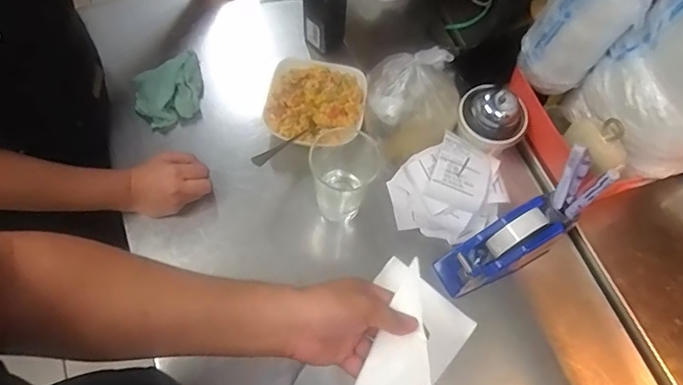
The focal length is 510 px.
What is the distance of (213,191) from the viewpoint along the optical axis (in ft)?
2.43

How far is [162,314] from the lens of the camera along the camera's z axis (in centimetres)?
41.1

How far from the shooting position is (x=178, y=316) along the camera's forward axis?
0.42 metres

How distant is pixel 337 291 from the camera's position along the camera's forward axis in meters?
0.47

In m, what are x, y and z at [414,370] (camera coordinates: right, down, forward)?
(0.069, 0.168, 0.492)

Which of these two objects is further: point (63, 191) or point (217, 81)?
point (217, 81)

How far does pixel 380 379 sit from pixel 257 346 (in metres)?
0.12

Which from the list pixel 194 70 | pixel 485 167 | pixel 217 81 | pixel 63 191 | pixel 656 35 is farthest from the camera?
pixel 217 81

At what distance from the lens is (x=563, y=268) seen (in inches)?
28.69

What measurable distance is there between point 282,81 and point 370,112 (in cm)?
15.3

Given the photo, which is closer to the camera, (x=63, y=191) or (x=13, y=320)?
(x=13, y=320)

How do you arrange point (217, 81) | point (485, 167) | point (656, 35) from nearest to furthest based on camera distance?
point (656, 35)
point (485, 167)
point (217, 81)

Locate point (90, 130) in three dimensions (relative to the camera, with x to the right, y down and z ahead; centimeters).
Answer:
(-36.8, -9.1, 74.6)

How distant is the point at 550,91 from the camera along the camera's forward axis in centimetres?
71.4

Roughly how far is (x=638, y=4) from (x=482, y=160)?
25.9 centimetres

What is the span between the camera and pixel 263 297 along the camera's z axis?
1.458 ft

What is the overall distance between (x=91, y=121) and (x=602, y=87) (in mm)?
703

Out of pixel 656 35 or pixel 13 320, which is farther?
pixel 656 35

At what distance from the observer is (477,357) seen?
68.8 cm

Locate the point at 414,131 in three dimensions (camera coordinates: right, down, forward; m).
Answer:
(0.105, -0.089, 0.740)

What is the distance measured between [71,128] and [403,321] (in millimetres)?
544

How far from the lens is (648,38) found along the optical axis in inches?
22.73

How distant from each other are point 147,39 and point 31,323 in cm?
59.9
